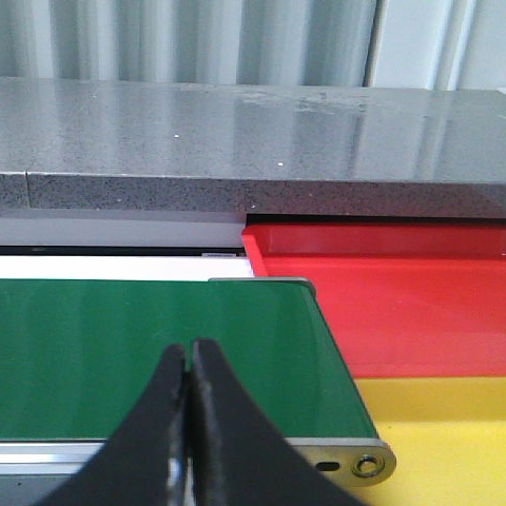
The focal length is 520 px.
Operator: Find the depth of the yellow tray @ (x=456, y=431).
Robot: 13.5 inches
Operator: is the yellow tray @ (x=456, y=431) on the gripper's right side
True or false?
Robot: true
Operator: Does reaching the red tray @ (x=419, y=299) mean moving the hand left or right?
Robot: right
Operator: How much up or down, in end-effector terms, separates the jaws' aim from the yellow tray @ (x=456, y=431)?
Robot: down by 6.5 inches
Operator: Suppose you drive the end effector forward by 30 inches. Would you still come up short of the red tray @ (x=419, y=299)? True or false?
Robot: false
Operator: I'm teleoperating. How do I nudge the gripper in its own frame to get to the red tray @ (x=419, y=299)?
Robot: right by 8.3 inches / down by 6.0 inches / forward by 13.5 inches
